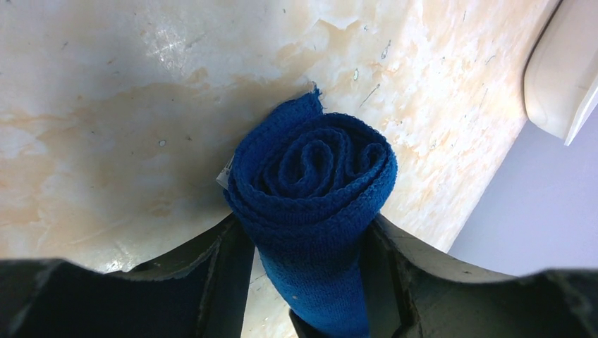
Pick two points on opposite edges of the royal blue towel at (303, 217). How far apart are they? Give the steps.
True size ~ 9.7 cm
Edges: (289, 305), (322, 106)
Apparent size = sqrt((322 - 289)**2 + (305 - 106)**2) = 202 px
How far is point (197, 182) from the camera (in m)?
0.121
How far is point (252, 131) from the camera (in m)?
0.127
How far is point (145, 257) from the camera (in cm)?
12.1
